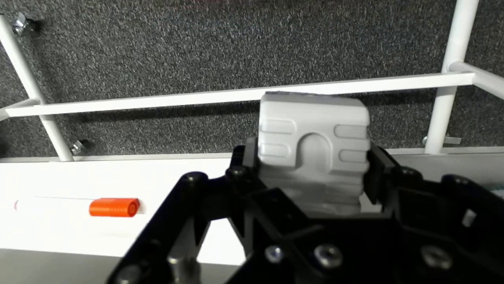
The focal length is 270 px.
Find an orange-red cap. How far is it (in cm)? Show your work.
Location: (111, 207)
Edges: (89, 207), (138, 207)
Span in pixels = 138 − 89 = 49 px
True span ≈ 4.5 cm
Distance from the camera = focal length × true span / span in pixels = 270 × 4.5 / 49 = 24.8 cm
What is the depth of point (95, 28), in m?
0.882
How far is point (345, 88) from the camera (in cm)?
61.6
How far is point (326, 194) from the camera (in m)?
0.149
